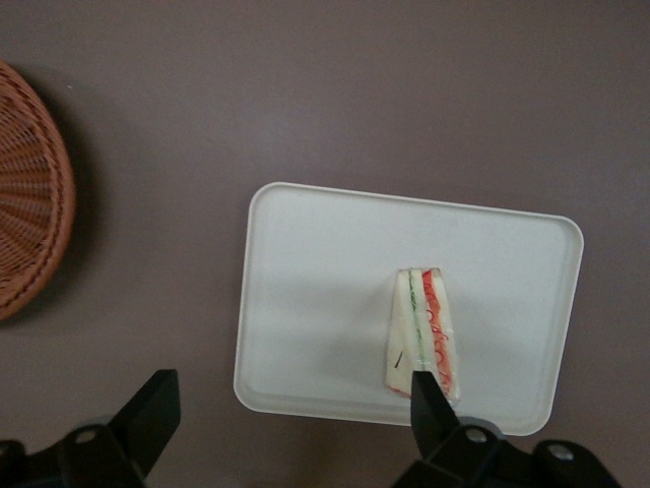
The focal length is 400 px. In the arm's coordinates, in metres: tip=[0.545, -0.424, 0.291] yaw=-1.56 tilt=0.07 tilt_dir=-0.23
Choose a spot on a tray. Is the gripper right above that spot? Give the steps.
Tray: pixel (306, 295)
Where the gripper would land: (311, 272)
Offset right in the image ~ -0.006 m
Offset up in the image ~ -0.026 m
Image right, in the arm's axes = (cos(yaw), sin(yaw)) = (cos(-1.56), sin(-1.56)) = (0.011, -1.000)
Image up, in the arm's axes = (-sin(yaw), cos(yaw)) = (1.000, 0.011)
Move = offset right * image right + offset up * image up = -0.006 * (0.011, -1.000) + (-0.026) * (1.000, 0.011) = (-0.026, 0.006) m
Goal = tip + move = (0.545, -0.424) + (-0.026, 0.006) = (0.519, -0.418) m
Distance to move = sqrt((-0.026)**2 + 0.006**2) = 0.027 m
Lined up (within 0.02 m)? 0.027 >= 0.02, so no
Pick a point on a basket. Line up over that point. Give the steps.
Basket: pixel (25, 194)
Where the gripper would land: (311, 272)
Offset right in the image ~ -0.303 m
Offset up in the image ~ 0.090 m
Image right, in the arm's axes = (cos(yaw), sin(yaw)) = (cos(-1.56), sin(-1.56)) = (0.011, -1.000)
Image up, in the arm's axes = (-sin(yaw), cos(yaw)) = (1.000, 0.011)
Move = offset right * image right + offset up * image up = -0.303 * (0.011, -1.000) + 0.090 * (1.000, 0.011) = (0.087, 0.304) m
Goal = tip + move = (0.545, -0.424) + (0.087, 0.304) = (0.632, -0.120) m
Distance to move = sqrt(0.087**2 + 0.304**2) = 0.316 m
Lined up before moving (within 0.02 m)? 0.316 >= 0.02, so no
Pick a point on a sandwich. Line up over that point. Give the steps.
Sandwich: pixel (426, 337)
Where the gripper would land: (311, 272)
Offset right in the image ~ 0.113 m
Offset up in the image ~ -0.056 m
Image right, in the arm's axes = (cos(yaw), sin(yaw)) = (cos(-1.56), sin(-1.56)) = (0.011, -1.000)
Image up, in the arm's axes = (-sin(yaw), cos(yaw)) = (1.000, 0.011)
Move = offset right * image right + offset up * image up = 0.113 * (0.011, -1.000) + (-0.056) * (1.000, 0.011) = (-0.055, -0.114) m
Goal = tip + move = (0.545, -0.424) + (-0.055, -0.114) = (0.490, -0.538) m
Distance to move = sqrt((-0.055)**2 + (-0.114)**2) = 0.127 m
Lined up before moving (within 0.02 m)? 0.127 >= 0.02, so no
